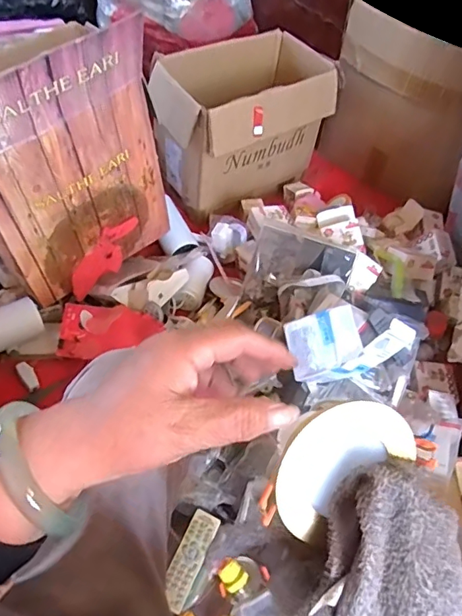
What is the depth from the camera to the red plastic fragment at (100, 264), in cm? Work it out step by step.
Edge pixels: (136, 217), (76, 300)
Physical span parallel to the image plane ≈ 19.1 cm
Span in the image = √((136 - 76)² + (300 - 217)²) = 102 px
Focal length ≈ 490 px
Depth = focal length × physical span / span in the image = 490 × 19.1 / 102 = 91.8 cm
